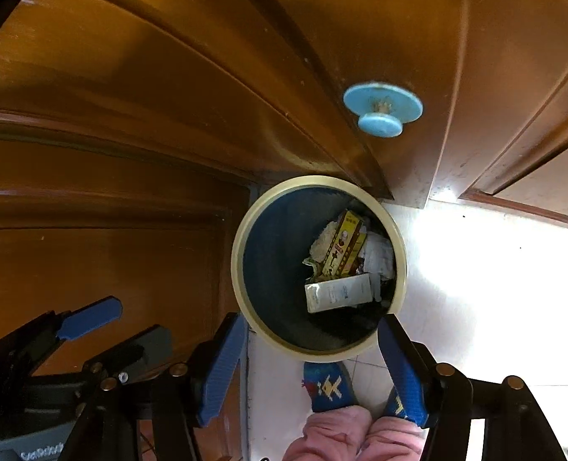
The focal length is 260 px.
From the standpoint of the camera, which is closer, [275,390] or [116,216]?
[116,216]

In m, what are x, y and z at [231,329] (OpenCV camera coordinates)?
(-0.023, 0.041, 0.102)

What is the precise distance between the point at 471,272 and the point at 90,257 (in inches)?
26.17

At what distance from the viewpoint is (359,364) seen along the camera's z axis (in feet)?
1.651

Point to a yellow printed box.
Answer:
[341,245]

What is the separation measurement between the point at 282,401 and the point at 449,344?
1.473 feet

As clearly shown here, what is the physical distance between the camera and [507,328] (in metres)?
0.369

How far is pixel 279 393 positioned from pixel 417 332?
15.41 inches

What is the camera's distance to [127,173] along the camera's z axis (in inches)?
12.54

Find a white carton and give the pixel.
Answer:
[336, 292]

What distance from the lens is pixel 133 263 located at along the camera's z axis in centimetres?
34.7

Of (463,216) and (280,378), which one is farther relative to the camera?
(280,378)

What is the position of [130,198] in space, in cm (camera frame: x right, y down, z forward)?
(-22.7, -5.2, 33.3)

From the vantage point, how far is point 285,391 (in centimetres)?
58.0

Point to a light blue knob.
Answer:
(383, 108)

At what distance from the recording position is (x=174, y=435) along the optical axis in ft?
0.150

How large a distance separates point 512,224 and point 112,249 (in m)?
0.721

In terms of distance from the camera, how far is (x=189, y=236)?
1.484 feet

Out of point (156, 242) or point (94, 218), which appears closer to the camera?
point (94, 218)

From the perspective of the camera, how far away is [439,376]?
0.061 m
